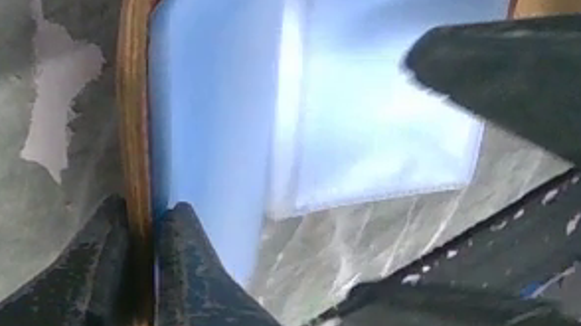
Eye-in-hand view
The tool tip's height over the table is 4.1 cm.
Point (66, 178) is 0.0 cm above the table.
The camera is 13.6 cm above the table.
